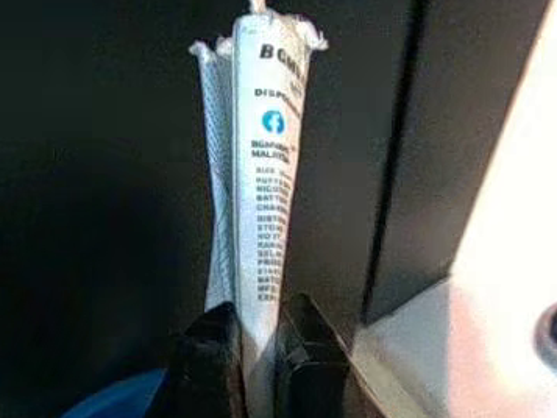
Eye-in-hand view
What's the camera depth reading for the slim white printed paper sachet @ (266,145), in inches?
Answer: 3.7 inches
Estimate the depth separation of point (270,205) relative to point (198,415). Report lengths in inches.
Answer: 0.9 inches
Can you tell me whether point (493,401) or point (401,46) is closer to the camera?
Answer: Point (401,46)
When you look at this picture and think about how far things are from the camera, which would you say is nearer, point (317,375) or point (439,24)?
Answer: Point (317,375)
